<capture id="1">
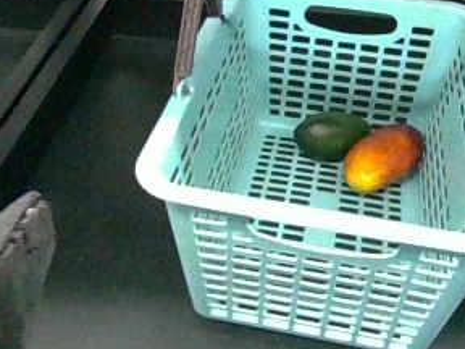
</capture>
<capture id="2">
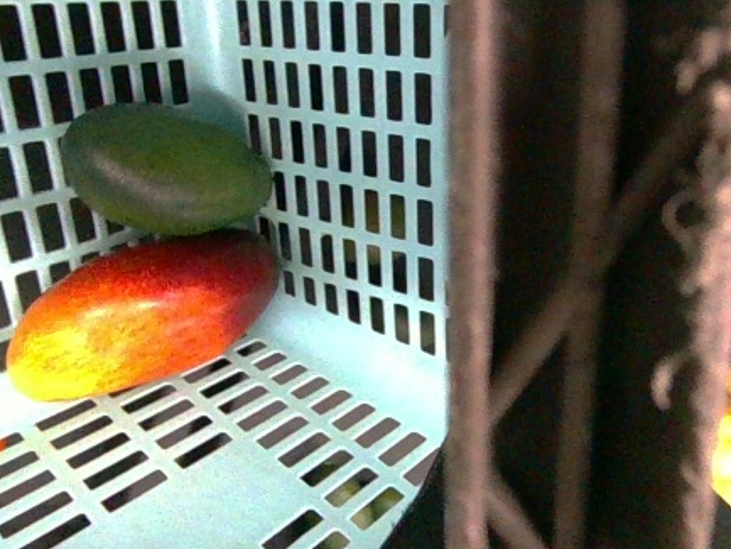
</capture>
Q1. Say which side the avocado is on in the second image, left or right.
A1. Left

